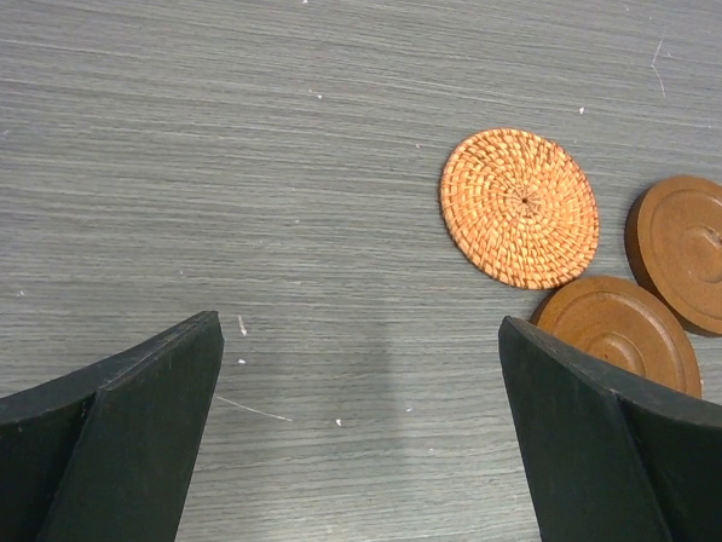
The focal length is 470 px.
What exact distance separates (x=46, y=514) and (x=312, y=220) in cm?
20.2

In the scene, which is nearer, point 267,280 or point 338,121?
point 267,280

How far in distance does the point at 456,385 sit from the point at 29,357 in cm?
20.3

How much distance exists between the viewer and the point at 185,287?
23.5cm

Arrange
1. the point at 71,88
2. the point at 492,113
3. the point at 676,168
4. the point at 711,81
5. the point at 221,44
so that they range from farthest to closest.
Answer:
the point at 711,81 > the point at 676,168 > the point at 492,113 > the point at 221,44 > the point at 71,88

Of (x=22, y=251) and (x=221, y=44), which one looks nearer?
(x=22, y=251)

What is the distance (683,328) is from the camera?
11.44 inches

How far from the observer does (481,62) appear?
12.64 inches

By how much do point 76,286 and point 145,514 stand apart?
0.527 feet

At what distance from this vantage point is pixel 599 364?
10.1 cm

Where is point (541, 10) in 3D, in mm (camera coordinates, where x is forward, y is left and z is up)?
(349, -135, 195)

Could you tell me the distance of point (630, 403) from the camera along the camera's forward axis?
79mm

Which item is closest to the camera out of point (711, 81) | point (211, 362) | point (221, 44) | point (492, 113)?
point (211, 362)

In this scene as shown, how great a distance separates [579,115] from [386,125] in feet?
0.471

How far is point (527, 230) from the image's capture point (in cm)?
28.2

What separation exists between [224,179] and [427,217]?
11.6 cm

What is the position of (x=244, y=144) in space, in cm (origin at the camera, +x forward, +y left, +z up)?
(26.4, 6.5, 7.0)

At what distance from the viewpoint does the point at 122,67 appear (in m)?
0.262

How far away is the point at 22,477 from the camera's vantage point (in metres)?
0.063

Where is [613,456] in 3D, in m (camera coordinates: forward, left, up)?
(0.081, -0.044, -0.032)

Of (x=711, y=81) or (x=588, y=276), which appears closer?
(x=588, y=276)

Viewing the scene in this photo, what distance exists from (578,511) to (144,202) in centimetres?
23.0

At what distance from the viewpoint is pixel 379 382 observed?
242 millimetres
